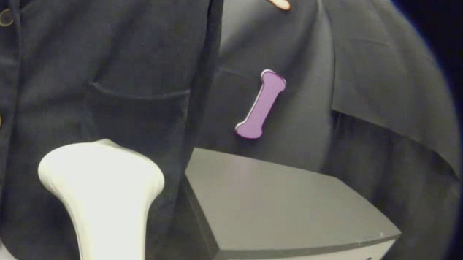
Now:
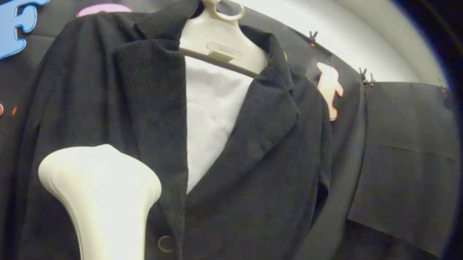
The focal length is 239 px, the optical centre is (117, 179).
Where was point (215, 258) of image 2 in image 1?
[60, 27]
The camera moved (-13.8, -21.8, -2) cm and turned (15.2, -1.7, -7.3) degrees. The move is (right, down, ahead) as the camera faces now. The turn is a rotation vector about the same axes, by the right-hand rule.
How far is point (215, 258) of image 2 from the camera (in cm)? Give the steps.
Same point in image 1: (60, 27)
Lens distortion: too large to triangulate
Depth by eye ≈ 23.7 cm
